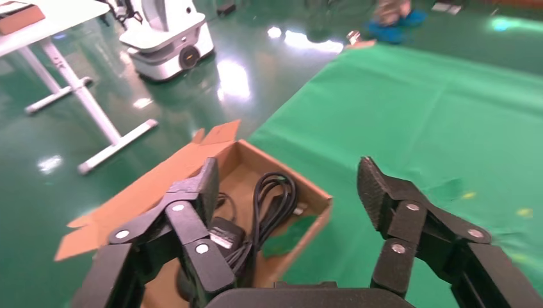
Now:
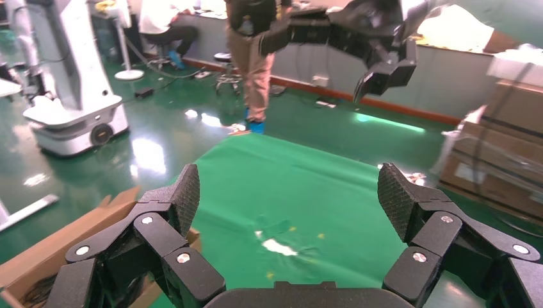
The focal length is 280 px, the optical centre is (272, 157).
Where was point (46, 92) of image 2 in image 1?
[134, 12]
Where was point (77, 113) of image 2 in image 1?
[165, 35]
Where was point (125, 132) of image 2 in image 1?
[210, 54]
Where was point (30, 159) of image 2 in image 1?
[132, 84]
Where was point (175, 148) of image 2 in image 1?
[261, 71]
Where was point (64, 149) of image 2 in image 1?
[158, 74]
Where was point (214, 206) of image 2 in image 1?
[338, 151]
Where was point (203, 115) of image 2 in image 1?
[288, 32]
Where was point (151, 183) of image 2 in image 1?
[240, 110]
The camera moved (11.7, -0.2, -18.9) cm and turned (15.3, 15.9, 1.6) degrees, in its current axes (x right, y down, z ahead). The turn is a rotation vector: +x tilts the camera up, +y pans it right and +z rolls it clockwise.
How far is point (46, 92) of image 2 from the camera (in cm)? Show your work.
Same point in image 1: (134, 12)
Lens distortion: small
Corrected for the turn = (134, 12) rotated by (-15.3, -15.9, -1.6) degrees = (38, 84)
Disparity in x = 38 - 46 = -8 px, too small to triangulate
Estimated depth ≈ 169.9 cm
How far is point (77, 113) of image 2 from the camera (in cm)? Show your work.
Same point in image 1: (165, 35)
Lens distortion: small
Corrected for the turn = (165, 35) rotated by (-15.3, -15.9, -1.6) degrees = (73, 109)
Disparity in x = 73 - 77 = -4 px, too small to triangulate
Estimated depth ≈ 198.1 cm
